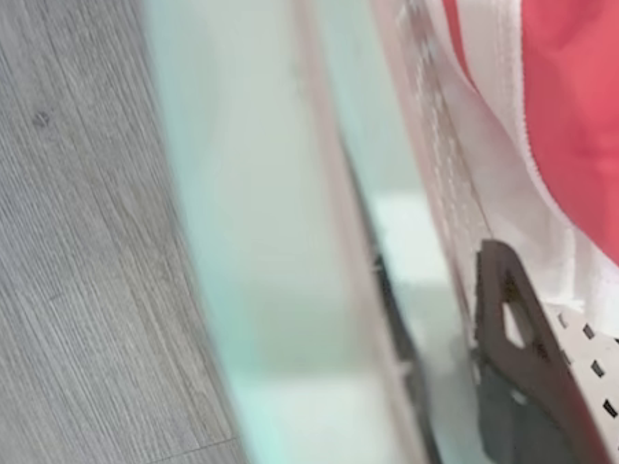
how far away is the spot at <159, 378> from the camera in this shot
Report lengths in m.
Roughly 0.467 metres
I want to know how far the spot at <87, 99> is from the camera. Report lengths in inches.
Roughly 16.8 inches
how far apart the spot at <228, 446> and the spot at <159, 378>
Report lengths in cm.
Roughly 6.4 centimetres
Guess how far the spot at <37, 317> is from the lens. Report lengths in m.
Roughly 0.470 metres
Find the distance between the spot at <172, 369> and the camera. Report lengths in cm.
Roughly 46.5 centimetres
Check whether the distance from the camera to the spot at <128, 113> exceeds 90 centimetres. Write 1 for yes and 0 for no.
0
